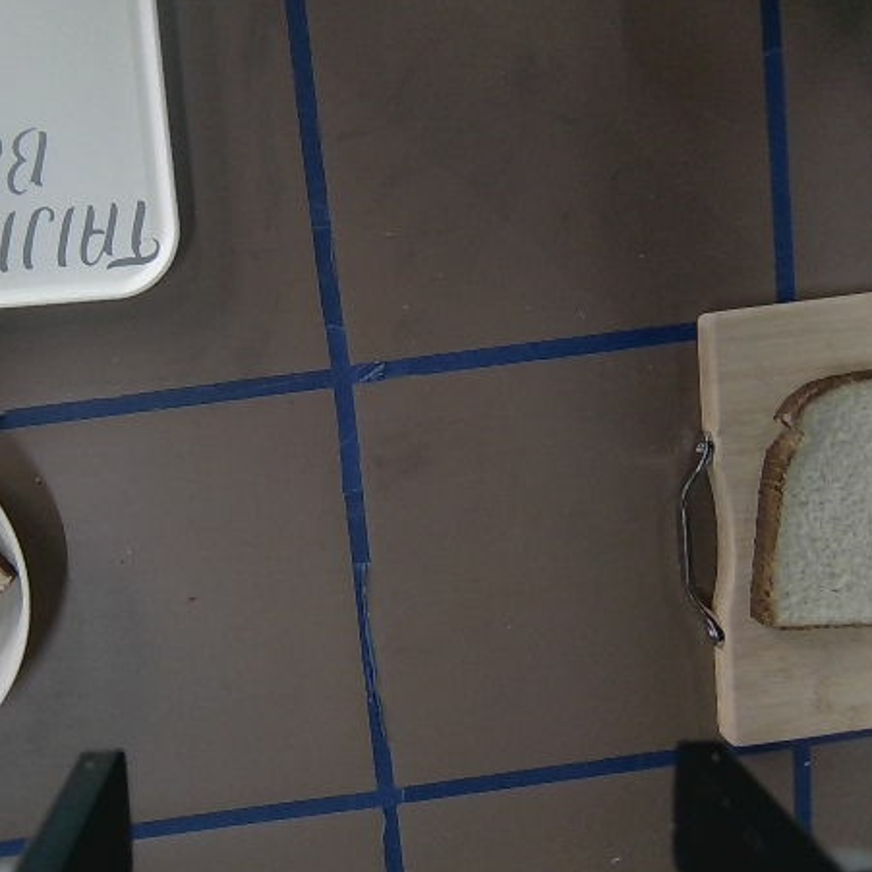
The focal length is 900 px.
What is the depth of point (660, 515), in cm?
48.5
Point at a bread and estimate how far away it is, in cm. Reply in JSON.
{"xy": [851, 486], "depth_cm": 46.0}
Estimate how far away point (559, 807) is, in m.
0.508
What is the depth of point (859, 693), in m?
0.489
